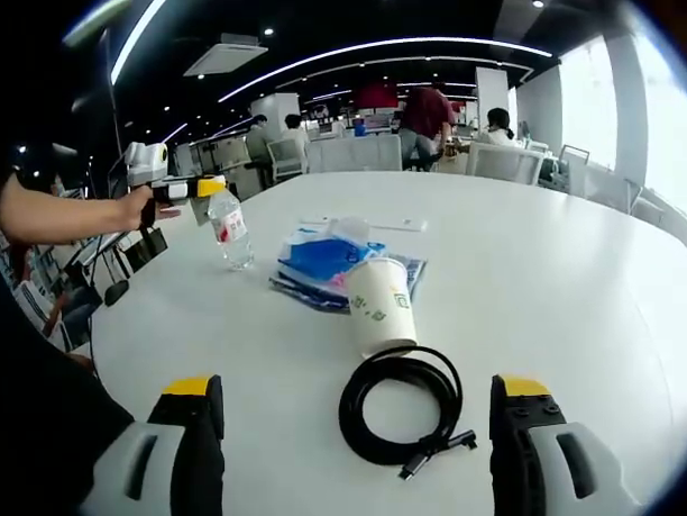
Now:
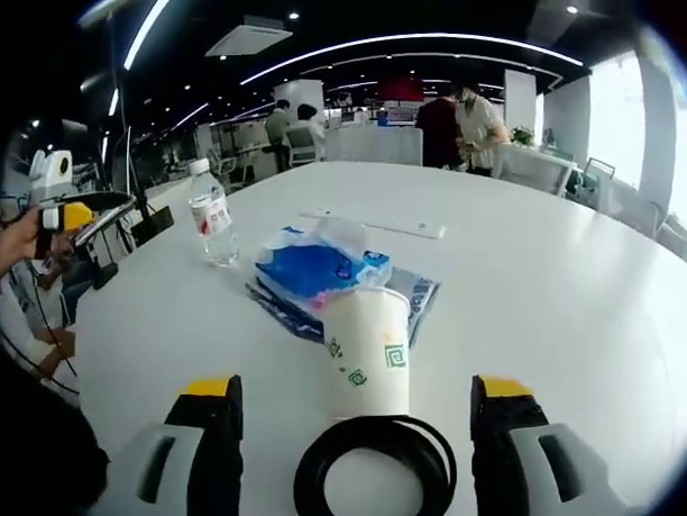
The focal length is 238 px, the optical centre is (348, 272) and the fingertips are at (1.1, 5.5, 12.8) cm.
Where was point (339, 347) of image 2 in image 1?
[362, 300]
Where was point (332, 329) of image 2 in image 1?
[355, 290]
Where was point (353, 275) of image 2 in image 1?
[360, 259]
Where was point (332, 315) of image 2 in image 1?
[354, 281]
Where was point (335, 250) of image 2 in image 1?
[344, 241]
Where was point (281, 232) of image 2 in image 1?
[296, 232]
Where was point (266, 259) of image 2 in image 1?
[285, 255]
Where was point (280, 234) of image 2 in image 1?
[296, 234]
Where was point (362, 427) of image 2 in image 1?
[385, 359]
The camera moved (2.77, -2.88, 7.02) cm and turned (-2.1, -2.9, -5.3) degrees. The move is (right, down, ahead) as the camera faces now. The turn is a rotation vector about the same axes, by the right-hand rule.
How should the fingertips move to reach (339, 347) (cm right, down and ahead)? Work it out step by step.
Same point in image 1: (362, 300)
Lens distortion: small
Corrected for the turn = (362, 300) rotated by (2.1, 2.9, 5.3) degrees = (372, 293)
Shift in y = 293 - 347 = -54 px
Pixels from centre = 293 - 272 = 21 px
Depth = (focal length · move down - pixels from centre · move ahead) / shift = (238 · (-2.88) - 21 · 7.02) / (-54) = (-685.44 - 147.42) / (-54) = -832.86 / (-54) = 15.4 cm
Right of the camera ≈ -0.6 cm
Down from the camera ≈ 5.1 cm
Offset = (right, down, depth) - fingertips = (-0.6, 5.1, 15.4) - (1.1, 5.5, 12.8) = (-1.7, -0.4, 2.6) cm
Is that point where the fingertips would close? no
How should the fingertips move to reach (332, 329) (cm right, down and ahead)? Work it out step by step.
Same point in image 1: (355, 290)
Lens distortion: small
Corrected for the turn = (355, 290) rotated by (2.1, 2.9, 5.3) degrees = (366, 282)
Shift in y = 282 - 329 = -47 px
Pixels from centre = 282 - 272 = 10 px
Depth = (focal length · move down - pixels from centre · move ahead) / shift = (238 · (-2.88) - 10 · 7.02) / (-47) = (-685.44 - 70.2) / (-47) = -755.64 / (-47) = 16.1 cm
Right of the camera = (x - centre x) · depth / focal length = (332 - 348) · 16.1 / 238 = -1.1 cm
Down from the camera = (y - centre y) · depth / focal length = (329 - 272) · 16.1 / 238 = 3.9 cm
Offset = (right, down, depth) - fingertips = (-1.1, 3.9, 16.1) - (1.1, 5.5, 12.8) = (-2.2, -1.6, 3.3) cm
Is that point where the fingertips would close? no
